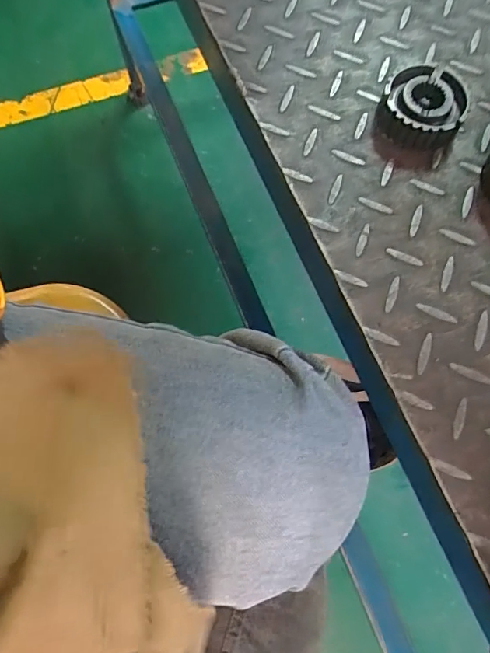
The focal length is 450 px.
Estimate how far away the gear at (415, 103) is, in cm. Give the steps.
Opposite edges: (376, 108), (468, 107)
Actual size ≈ 6.2 cm
Apparent size = √((468 - 376)² + (108 - 107)²) = 92 px
Depth = focal length · actual size / apparent size = 450 · 6.2 / 92 = 30.3 cm
